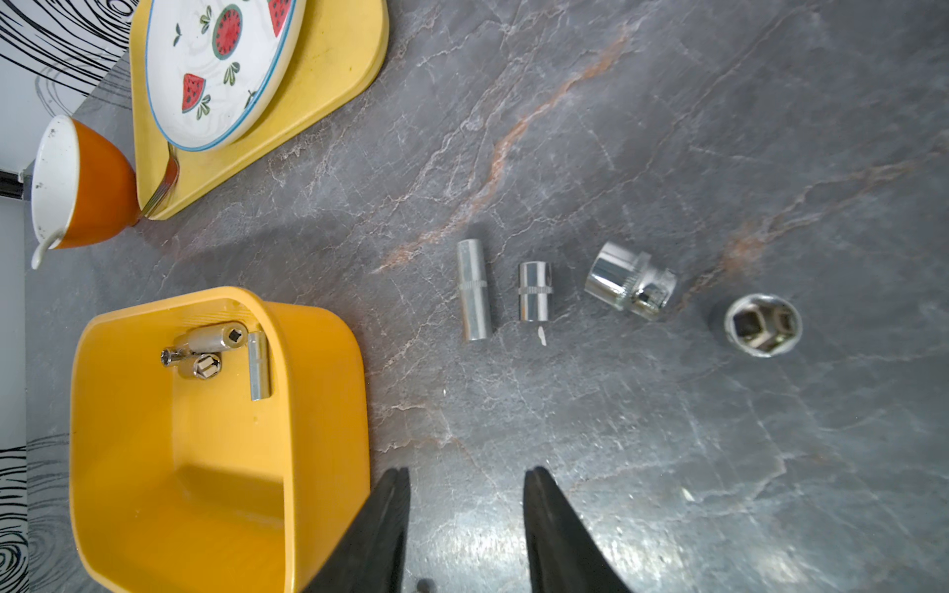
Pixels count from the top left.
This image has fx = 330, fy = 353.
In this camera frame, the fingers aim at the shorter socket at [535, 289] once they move up.
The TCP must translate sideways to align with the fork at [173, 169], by 28.0 centimeters to the left.
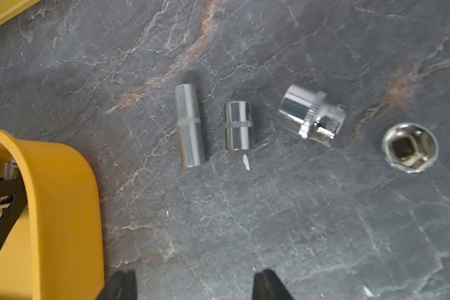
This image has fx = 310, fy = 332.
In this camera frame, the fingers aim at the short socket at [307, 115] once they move up.
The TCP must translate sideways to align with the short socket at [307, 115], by 5.4 centimeters to the right.
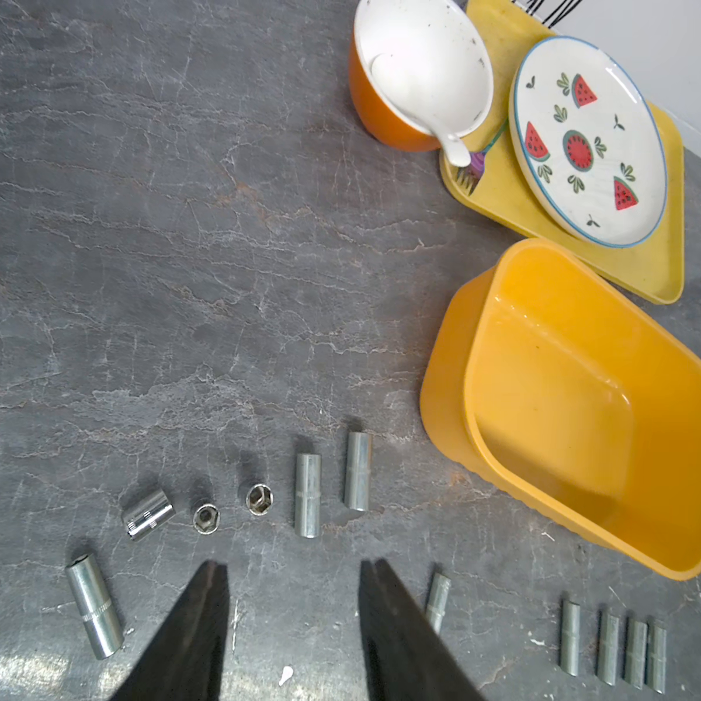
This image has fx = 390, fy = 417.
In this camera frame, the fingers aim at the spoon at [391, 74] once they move up.
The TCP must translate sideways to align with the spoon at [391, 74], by 8.1 centimeters to the right.
